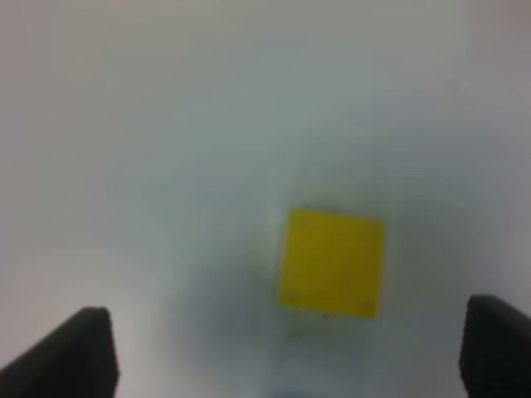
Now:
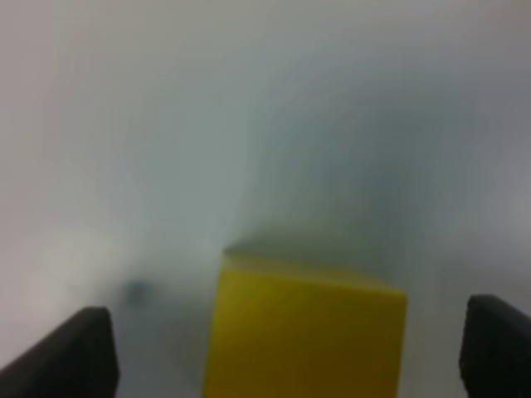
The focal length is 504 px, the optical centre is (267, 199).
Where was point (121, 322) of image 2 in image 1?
[226, 256]
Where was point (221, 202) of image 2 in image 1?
[282, 189]
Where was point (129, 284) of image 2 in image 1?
[231, 235]
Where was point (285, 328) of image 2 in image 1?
[325, 236]
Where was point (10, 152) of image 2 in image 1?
[165, 161]
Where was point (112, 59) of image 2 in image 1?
[221, 110]
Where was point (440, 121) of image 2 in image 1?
[408, 143]
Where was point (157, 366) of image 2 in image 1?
[247, 281]
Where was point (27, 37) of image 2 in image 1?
[175, 99]
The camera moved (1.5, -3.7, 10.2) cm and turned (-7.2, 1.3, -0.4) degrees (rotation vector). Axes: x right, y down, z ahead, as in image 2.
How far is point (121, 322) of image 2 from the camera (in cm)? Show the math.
Match in image 1: (226, 256)
Lens distortion: small
With the camera's turn undone = (226, 256) rotated by (7.2, -1.3, 0.4) degrees = (215, 192)
Disparity in y = 192 - 322 = -130 px
Pixels from centre = 192 - 199 = -7 px
Depth = (focal length · move down - pixels from centre · move ahead) / disparity = (504 · (-3.7) - (-7) · 10.2) / (-130) = (-1864.8 - (-71.4)) / (-130) = -1793.4 / (-130) = 13.8 cm
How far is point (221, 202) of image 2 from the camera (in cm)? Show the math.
Match in image 1: (282, 189)
Lens distortion: small
With the camera's turn undone = (282, 189) rotated by (7.2, -1.3, 0.4) degrees = (271, 125)
Disparity in y = 125 - 202 = -77 px
Pixels from centre = 125 - 199 = -74 px
Depth = (focal length · move down - pixels from centre · move ahead) / disparity = (504 · (-3.7) - (-74) · 10.2) / (-77) = (-1864.8 - (-754.8)) / (-77) = -1110 / (-77) = 14.4 cm
